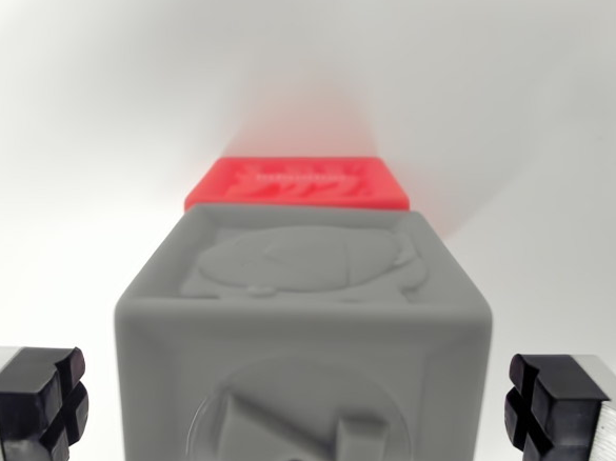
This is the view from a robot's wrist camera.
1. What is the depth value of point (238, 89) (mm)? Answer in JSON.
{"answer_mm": 168}
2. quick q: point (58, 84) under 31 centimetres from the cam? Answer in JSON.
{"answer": true}
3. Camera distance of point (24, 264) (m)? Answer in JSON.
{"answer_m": 0.187}
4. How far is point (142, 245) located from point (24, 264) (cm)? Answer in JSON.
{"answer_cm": 4.2}
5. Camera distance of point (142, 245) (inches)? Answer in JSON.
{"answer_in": 7.3}
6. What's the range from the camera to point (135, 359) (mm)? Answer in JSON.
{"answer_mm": 79}
